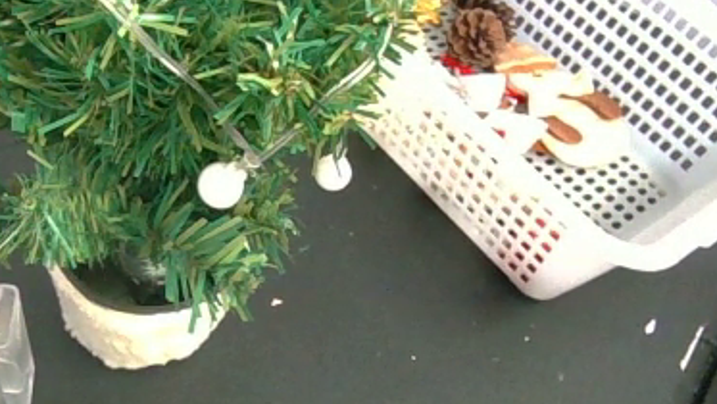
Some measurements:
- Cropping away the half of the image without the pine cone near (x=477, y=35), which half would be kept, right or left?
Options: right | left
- right
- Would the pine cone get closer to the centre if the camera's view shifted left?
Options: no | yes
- no
